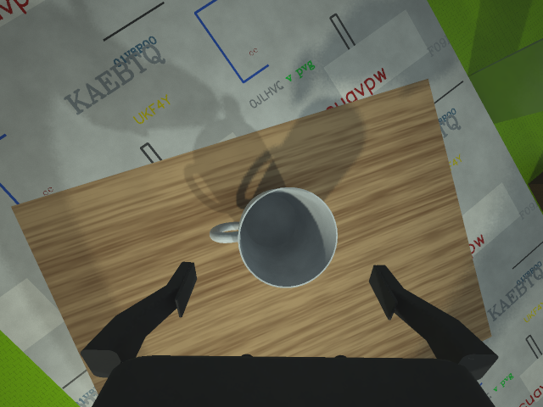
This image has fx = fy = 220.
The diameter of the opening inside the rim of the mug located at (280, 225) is 8.6 cm.
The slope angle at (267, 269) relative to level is 88°.
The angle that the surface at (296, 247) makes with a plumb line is 6°.
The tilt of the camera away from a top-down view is 9°.
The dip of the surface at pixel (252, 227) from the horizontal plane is 0°.
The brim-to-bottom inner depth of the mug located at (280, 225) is 10.8 cm.
